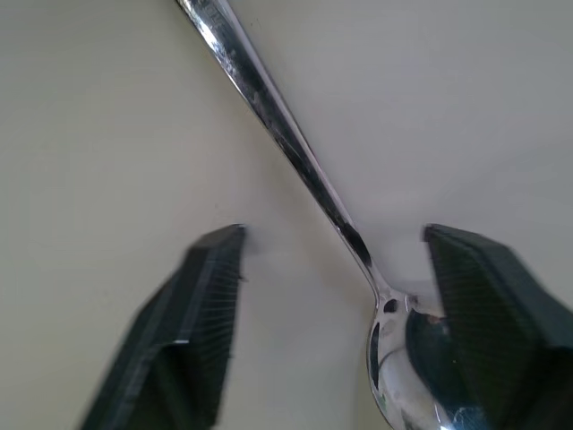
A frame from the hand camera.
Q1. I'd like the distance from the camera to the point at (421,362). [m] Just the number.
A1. 0.097

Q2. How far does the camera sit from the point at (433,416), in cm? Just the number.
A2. 9.5

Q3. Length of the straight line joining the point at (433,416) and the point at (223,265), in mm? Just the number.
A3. 71

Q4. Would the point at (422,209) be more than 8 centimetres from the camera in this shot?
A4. yep

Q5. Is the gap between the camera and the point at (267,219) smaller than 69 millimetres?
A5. nope

